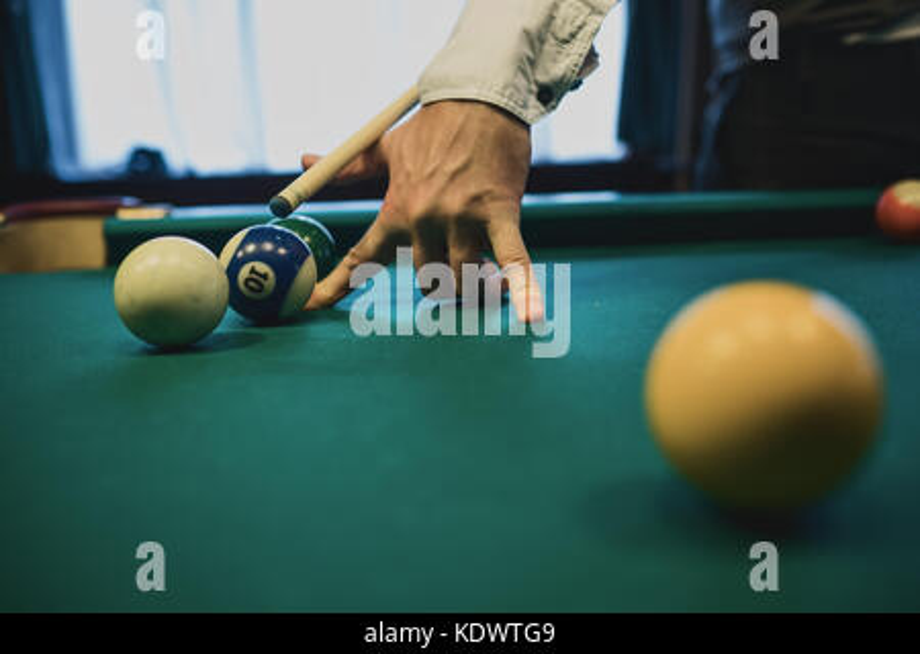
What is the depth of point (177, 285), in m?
0.525
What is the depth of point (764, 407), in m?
0.317
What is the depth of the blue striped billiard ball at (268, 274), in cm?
58.5
